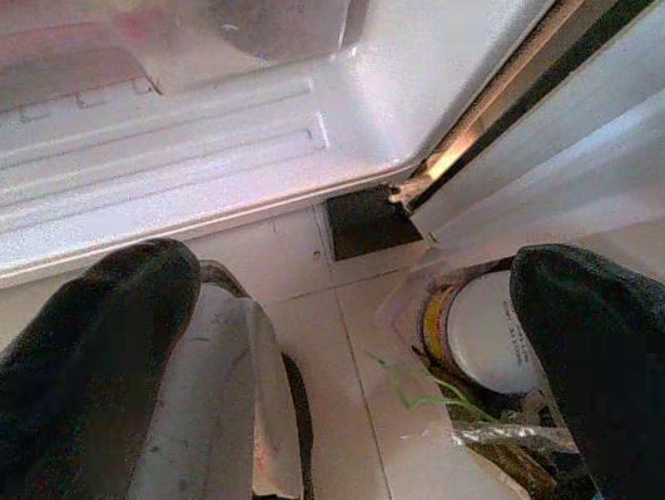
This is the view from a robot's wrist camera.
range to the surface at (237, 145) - 0.423 m
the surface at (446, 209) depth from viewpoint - 0.400 m
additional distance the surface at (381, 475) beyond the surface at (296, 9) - 0.215 m
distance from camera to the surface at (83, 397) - 0.062 m
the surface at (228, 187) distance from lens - 0.424 m
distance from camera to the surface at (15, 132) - 0.418 m
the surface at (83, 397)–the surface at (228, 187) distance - 0.374 m
